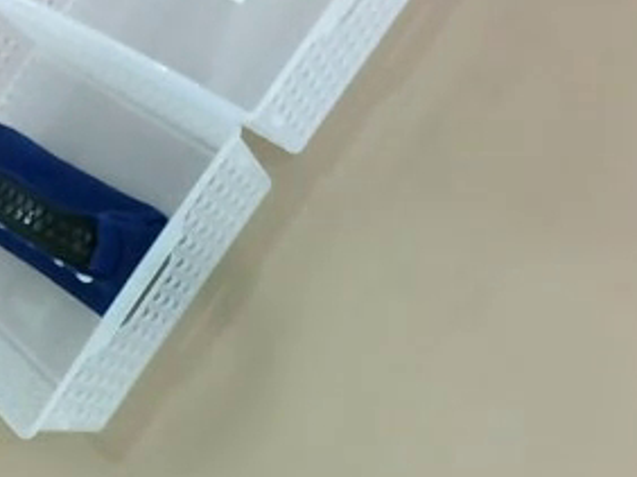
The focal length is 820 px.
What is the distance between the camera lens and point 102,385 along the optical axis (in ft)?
1.511

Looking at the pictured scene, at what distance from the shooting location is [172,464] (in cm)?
47.0

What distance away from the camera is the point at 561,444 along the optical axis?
40.0cm

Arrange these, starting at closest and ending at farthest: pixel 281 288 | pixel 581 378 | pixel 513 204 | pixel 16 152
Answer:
pixel 581 378, pixel 513 204, pixel 281 288, pixel 16 152

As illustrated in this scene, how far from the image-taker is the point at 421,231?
465 mm

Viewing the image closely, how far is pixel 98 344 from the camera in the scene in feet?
1.416

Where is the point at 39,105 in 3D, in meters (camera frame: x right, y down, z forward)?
(-0.211, -0.107, 0.604)

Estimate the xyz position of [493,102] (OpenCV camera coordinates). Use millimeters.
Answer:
(103, -81, 474)

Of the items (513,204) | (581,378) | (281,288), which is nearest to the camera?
(581,378)

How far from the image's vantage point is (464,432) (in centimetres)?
41.9

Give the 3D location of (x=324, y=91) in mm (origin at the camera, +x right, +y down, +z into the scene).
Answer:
(5, -88, 489)

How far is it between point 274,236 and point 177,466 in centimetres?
15.0

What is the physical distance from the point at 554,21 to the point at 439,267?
16.9 centimetres

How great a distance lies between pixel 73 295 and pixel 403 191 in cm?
21.7

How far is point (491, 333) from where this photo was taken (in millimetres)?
432

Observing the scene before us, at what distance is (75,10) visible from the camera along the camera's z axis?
2.054 feet

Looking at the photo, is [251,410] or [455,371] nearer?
[455,371]

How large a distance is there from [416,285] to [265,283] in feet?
0.302

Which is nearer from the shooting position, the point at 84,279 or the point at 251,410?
the point at 251,410

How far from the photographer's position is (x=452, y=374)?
431mm

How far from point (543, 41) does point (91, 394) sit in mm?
340

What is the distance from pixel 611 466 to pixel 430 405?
0.333ft

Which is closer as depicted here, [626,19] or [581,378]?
[581,378]
